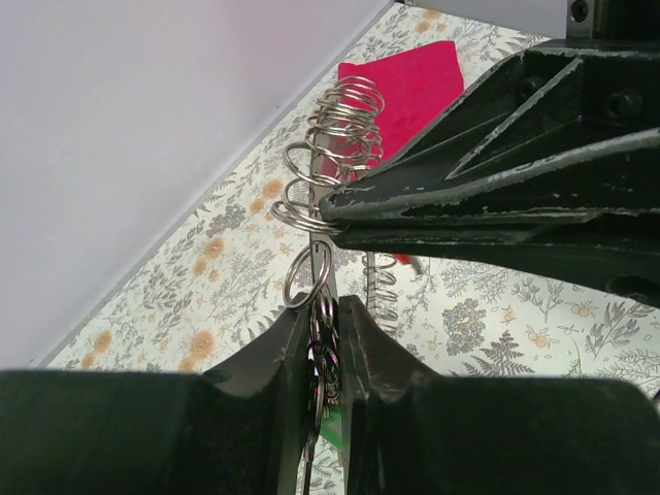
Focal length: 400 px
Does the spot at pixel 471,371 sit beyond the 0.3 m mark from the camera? yes
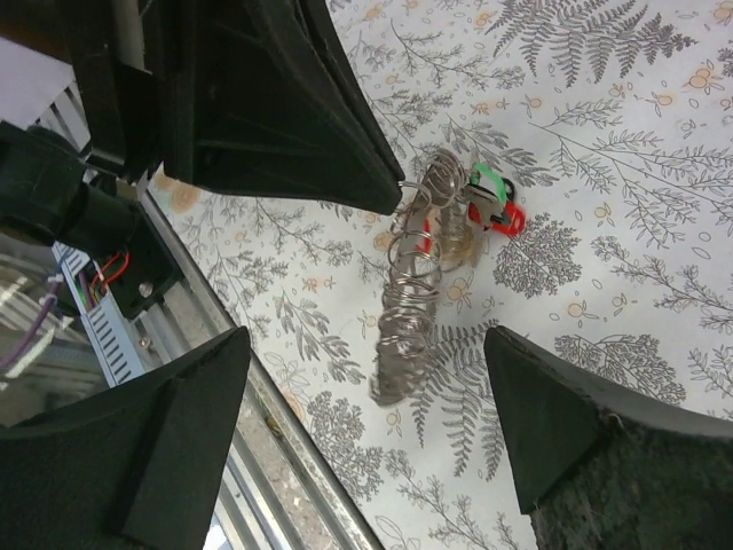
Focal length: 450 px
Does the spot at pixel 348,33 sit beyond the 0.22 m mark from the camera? yes
